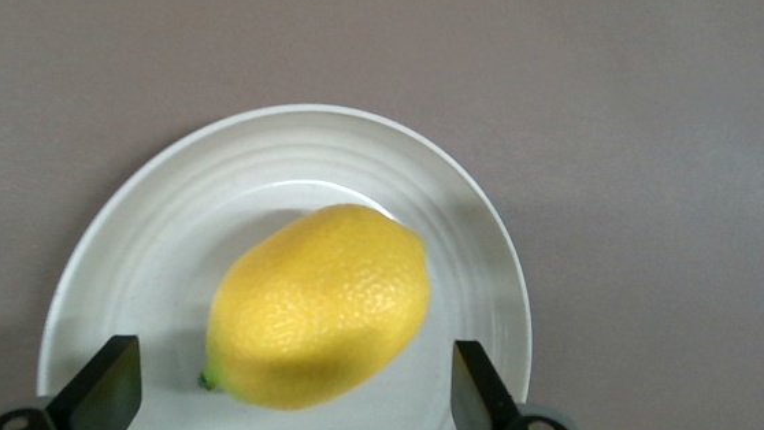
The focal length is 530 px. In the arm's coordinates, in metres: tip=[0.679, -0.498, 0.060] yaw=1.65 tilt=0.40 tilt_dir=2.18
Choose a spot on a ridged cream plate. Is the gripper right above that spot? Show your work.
Ridged cream plate: pixel (148, 264)
Going straight down, the gripper lands at: (295, 364)
Gap right in the image ≈ -0.044 m
Gap up in the image ≈ 0.030 m
Image right, in the arm's axes = (cos(yaw), sin(yaw)) = (cos(1.65), sin(1.65)) = (-0.079, 0.997)
Image up, in the arm's axes = (-sin(yaw), cos(yaw)) = (-0.997, -0.079)
Move = gap right × image right + gap up × image up = -0.044 × (-0.079, 0.997) + 0.030 × (-0.997, -0.079) = (-0.026, -0.046) m
New position = tip + move = (0.679, -0.498) + (-0.026, -0.046) = (0.653, -0.544) m
Length of the move = √((-0.026)² + (-0.046)²) = 0.053 m
Lined up (within 0.02 m)? 0.053 ≥ 0.02, so no
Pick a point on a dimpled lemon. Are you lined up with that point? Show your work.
Dimpled lemon: pixel (327, 299)
Going straight down, the gripper lands at: (295, 364)
Gap right in the image ≈ 0.010 m
Gap up in the image ≈ 0.020 m
Image right, in the arm's axes = (cos(yaw), sin(yaw)) = (cos(1.65), sin(1.65)) = (-0.079, 0.997)
Image up, in the arm's axes = (-sin(yaw), cos(yaw)) = (-0.997, -0.079)
Move = gap right × image right + gap up × image up = 0.010 × (-0.079, 0.997) + 0.020 × (-0.997, -0.079) = (-0.021, 0.008) m
New position = tip + move = (0.679, -0.498) + (-0.021, 0.008) = (0.658, -0.490) m
Length of the move = √((-0.021)² + 0.008²) = 0.022 m
Lined up (within 0.02 m)? 0.022 ≥ 0.02, so no
